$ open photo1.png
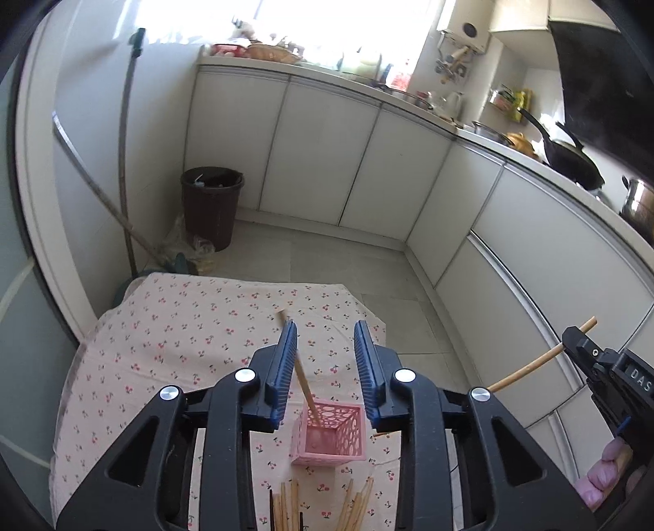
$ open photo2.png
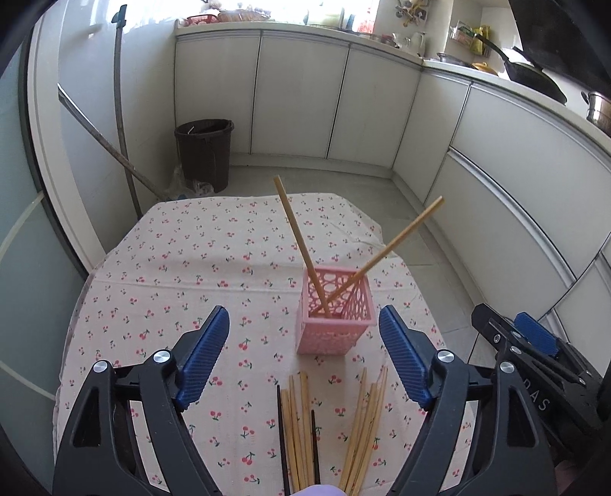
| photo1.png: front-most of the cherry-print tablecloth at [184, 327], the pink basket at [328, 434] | the pink basket |
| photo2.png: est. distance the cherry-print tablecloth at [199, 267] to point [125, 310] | 15.0cm |
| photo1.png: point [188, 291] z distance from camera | 45.8cm |
